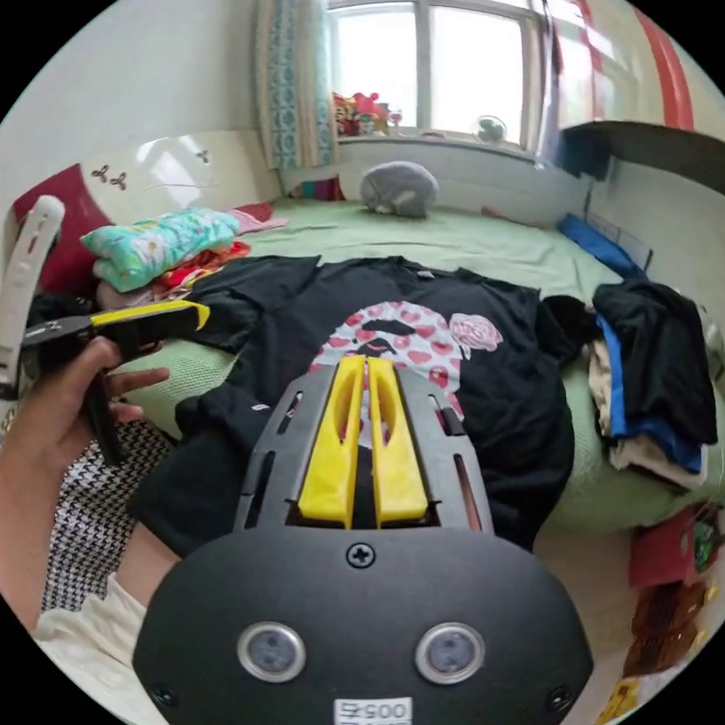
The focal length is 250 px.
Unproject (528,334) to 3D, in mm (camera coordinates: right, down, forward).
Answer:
(265, -45, 341)

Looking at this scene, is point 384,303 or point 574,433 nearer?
point 574,433

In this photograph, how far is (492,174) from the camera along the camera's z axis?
40.25 inches

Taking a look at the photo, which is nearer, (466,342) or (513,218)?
(466,342)

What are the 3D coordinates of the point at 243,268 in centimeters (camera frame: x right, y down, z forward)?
(-28.2, -22.3, 52.4)

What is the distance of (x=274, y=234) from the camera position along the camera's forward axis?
0.848m

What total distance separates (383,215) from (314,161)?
604 millimetres

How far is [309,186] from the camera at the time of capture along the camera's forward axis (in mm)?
1331

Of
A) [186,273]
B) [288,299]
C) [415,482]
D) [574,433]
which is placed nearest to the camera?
[415,482]

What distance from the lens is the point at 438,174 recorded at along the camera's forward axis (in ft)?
3.674

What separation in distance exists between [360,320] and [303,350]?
0.359 feet

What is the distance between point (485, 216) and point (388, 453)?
1509 mm

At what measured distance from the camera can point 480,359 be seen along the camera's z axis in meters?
0.326

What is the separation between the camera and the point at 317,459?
0.071 metres

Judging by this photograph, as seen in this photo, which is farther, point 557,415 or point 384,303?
point 384,303

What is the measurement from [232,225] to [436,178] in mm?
1117

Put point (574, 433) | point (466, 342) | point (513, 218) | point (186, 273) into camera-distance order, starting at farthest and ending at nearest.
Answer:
1. point (513, 218)
2. point (186, 273)
3. point (466, 342)
4. point (574, 433)

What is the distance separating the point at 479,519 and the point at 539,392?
0.290 meters

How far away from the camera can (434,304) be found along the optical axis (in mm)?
431

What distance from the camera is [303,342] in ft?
1.236

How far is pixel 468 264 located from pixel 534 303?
23.6 centimetres

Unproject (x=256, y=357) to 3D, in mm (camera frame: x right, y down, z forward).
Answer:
(-163, -9, 362)

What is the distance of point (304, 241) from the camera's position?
0.747 metres
